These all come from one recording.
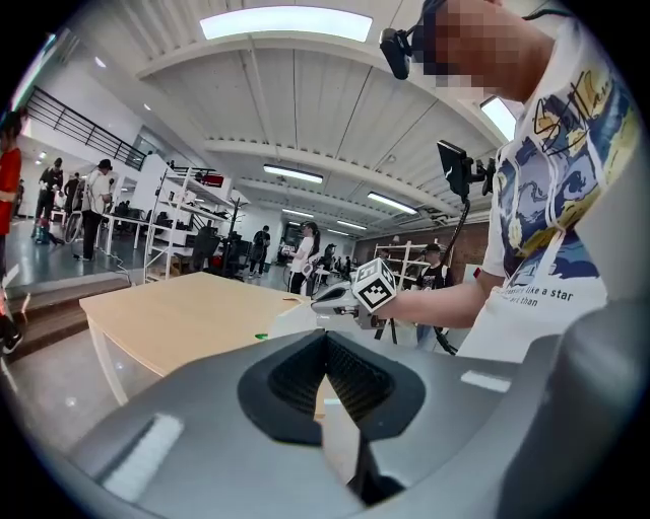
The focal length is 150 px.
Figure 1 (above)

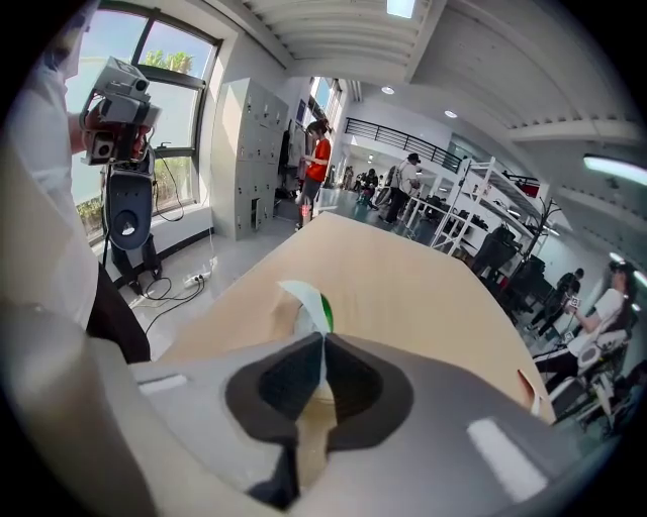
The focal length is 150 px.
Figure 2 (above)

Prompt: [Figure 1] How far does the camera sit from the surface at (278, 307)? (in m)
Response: It's roughly 0.89 meters from the lens.

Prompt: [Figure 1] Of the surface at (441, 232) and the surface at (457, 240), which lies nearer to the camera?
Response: The nearer one is the surface at (457, 240).

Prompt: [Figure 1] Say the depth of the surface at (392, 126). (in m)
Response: Estimated at 1.47 meters.

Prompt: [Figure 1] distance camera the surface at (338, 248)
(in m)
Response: 5.63 meters or so.

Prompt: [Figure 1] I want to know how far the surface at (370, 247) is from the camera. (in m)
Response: Its depth is about 5.29 meters.

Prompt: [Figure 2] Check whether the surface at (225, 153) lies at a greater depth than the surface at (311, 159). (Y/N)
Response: N

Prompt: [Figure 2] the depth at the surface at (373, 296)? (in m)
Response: About 0.37 meters from the camera.

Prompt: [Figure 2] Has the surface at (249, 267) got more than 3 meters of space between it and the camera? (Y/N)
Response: N

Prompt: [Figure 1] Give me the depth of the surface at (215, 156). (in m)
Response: Estimated at 2.65 meters.

